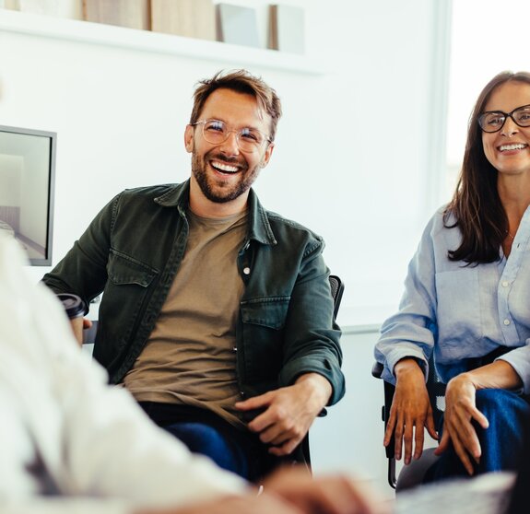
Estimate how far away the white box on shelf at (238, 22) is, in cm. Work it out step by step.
Edge pixels: (216, 26), (258, 26)
Physical span ≈ 17.1 cm
Apparent span = 258 − 216 = 42 px
Focal length ≈ 760 px
Distance = focal length × physical span ÷ apparent span = 760 × 17.1 ÷ 42 = 309.4 cm
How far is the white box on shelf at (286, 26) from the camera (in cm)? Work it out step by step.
Edge pixels: (286, 5), (286, 52)
Physical span ≈ 20.2 cm
Apparent span = 52 − 5 = 47 px
Distance = focal length × physical span ÷ apparent span = 760 × 20.2 ÷ 47 = 326.6 cm
